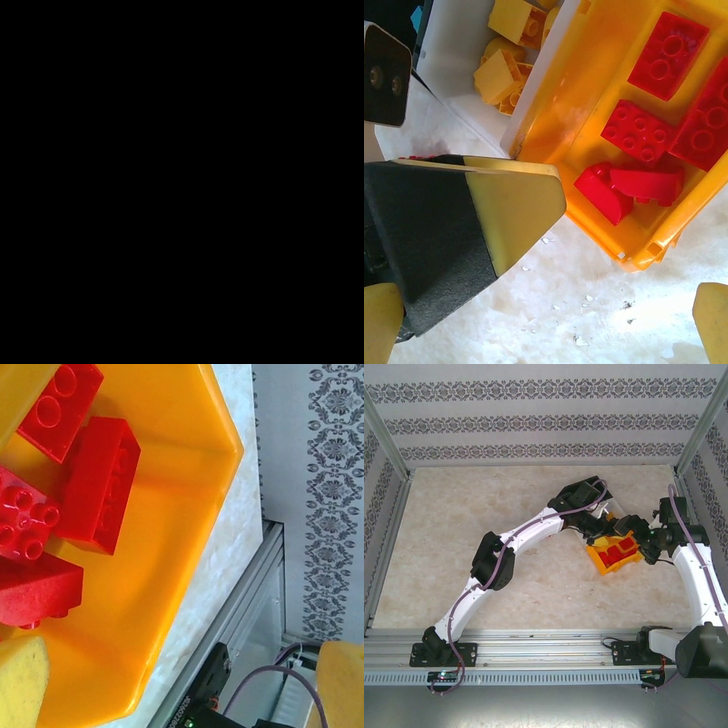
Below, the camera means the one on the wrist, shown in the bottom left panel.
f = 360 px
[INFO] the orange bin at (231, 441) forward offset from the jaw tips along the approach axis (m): 0.106
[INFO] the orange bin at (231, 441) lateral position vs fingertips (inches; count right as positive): 0.9
